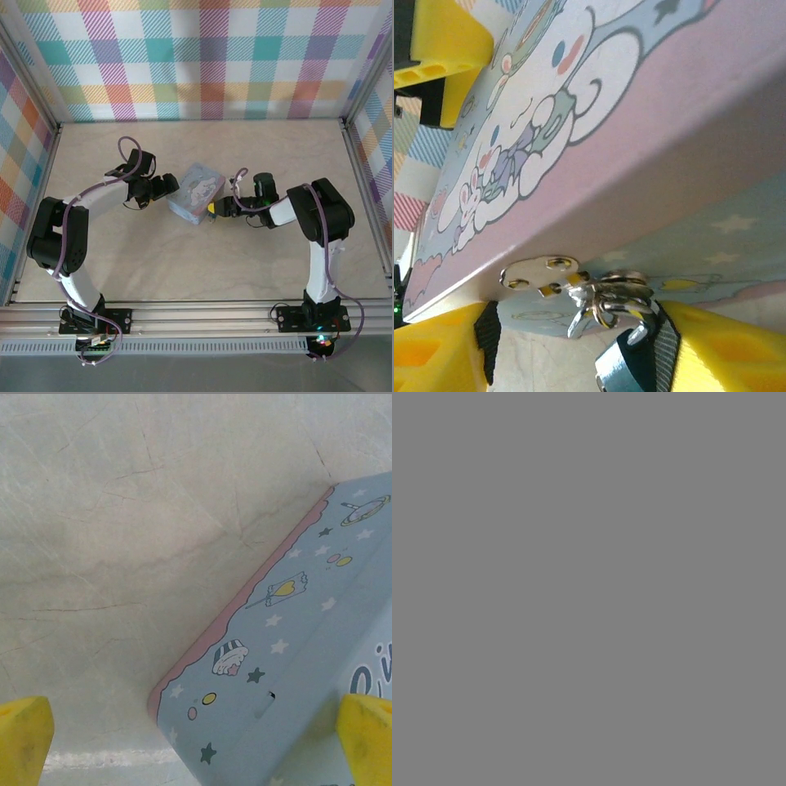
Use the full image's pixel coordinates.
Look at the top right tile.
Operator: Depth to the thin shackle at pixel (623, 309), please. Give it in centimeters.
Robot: That's 8.0 cm.
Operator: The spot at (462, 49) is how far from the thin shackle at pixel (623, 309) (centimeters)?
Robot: Somewhere around 12.9 cm.
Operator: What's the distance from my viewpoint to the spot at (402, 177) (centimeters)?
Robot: Roughly 65.5 cm from the viewpoint.
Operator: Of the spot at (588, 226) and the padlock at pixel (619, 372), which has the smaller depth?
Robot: That's the spot at (588, 226).
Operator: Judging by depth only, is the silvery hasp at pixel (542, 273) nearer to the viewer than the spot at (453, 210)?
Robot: yes
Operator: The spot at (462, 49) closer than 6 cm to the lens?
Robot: no
